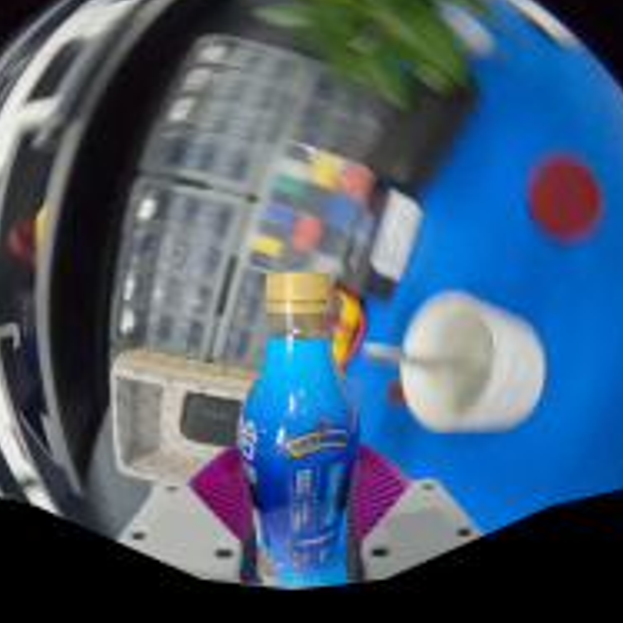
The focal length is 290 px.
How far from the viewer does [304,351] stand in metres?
0.106

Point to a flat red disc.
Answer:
[564, 194]

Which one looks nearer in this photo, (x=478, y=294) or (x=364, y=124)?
(x=478, y=294)

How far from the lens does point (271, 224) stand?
0.391 m

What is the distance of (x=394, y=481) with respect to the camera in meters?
0.095

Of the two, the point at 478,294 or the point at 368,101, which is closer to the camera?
the point at 478,294

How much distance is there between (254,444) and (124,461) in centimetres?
50.9

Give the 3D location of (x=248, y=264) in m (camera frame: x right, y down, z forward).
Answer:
(-0.090, -0.067, 0.406)

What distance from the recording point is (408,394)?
187 mm

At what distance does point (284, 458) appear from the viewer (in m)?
0.095

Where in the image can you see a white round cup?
[474,358]

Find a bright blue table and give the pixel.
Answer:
(571, 304)

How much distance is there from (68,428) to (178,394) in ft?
0.738

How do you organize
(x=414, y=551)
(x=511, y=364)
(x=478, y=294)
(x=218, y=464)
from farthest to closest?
(x=478, y=294), (x=511, y=364), (x=218, y=464), (x=414, y=551)

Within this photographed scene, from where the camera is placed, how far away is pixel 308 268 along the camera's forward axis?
41.0cm

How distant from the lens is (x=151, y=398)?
1.471 ft

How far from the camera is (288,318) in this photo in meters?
0.107

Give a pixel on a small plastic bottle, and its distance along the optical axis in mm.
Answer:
[304, 448], 95 mm

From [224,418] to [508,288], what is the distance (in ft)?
1.353

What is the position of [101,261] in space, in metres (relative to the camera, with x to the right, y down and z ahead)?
(-0.399, -0.102, 0.445)

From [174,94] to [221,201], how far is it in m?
0.202

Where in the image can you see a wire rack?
[254,171]
